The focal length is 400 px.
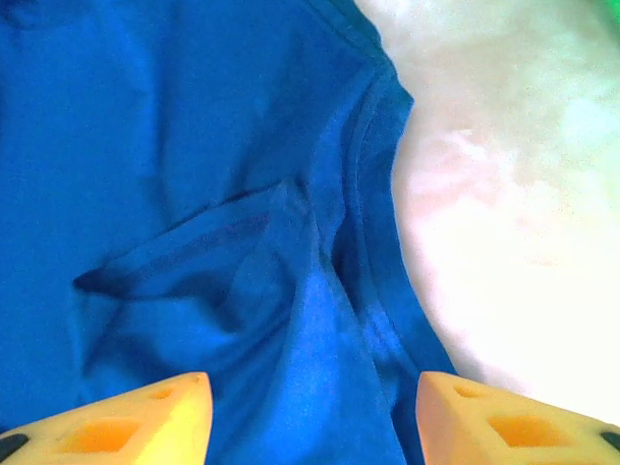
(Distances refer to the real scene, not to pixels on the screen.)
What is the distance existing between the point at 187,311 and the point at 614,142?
0.215 metres

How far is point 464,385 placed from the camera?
81mm

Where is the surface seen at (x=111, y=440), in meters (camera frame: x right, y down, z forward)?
(-0.036, 0.038, 0.071)

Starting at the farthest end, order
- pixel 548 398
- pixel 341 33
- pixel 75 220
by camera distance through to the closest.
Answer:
pixel 75 220
pixel 341 33
pixel 548 398

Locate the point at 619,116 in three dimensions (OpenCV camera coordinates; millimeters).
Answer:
(133, -50, 170)

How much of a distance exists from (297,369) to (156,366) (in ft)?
0.272

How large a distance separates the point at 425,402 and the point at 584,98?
0.527 ft

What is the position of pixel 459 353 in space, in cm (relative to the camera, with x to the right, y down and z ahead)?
(6.9, 5.5, 18.1)

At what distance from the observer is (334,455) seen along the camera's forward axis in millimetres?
180

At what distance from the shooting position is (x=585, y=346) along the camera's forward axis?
0.551ft

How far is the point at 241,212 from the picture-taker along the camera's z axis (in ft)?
0.668

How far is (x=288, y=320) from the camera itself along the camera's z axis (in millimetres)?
194

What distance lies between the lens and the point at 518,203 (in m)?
0.179

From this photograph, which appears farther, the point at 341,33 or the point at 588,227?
the point at 341,33

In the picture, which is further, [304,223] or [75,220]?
[75,220]

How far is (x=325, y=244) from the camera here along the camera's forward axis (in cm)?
18.7

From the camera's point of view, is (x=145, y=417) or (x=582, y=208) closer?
(x=145, y=417)

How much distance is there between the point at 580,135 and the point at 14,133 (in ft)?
1.019

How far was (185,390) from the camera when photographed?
0.258ft

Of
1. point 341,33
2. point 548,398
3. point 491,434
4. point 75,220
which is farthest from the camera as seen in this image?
point 75,220

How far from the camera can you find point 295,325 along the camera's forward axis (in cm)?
17.9

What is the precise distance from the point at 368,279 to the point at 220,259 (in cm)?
7.6

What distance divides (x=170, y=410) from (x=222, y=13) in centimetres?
20.1
